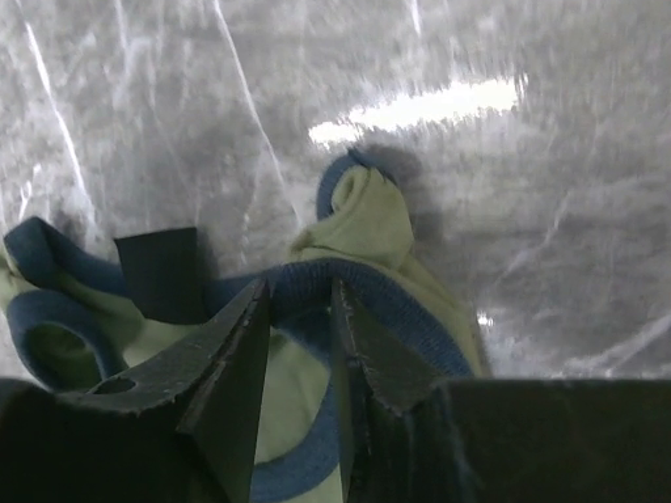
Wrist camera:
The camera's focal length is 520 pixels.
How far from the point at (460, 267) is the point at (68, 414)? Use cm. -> 12.9 centimetres.
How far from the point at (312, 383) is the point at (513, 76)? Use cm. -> 12.6 centimetres.
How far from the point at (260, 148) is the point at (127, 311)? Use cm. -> 10.2 centimetres.
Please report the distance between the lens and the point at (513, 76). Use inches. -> 5.3 inches.
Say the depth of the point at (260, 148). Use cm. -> 18.0 centimetres.
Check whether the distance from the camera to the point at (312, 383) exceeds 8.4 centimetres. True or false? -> True.
